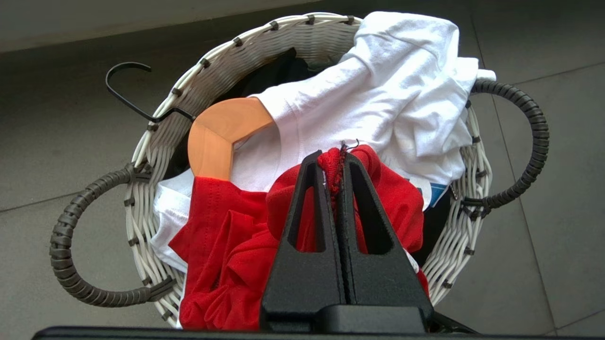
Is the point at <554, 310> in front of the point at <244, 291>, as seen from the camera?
No
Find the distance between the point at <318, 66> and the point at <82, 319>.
0.617 m
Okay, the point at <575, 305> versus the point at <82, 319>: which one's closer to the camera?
The point at <82, 319>
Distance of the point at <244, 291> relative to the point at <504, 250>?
0.708 m
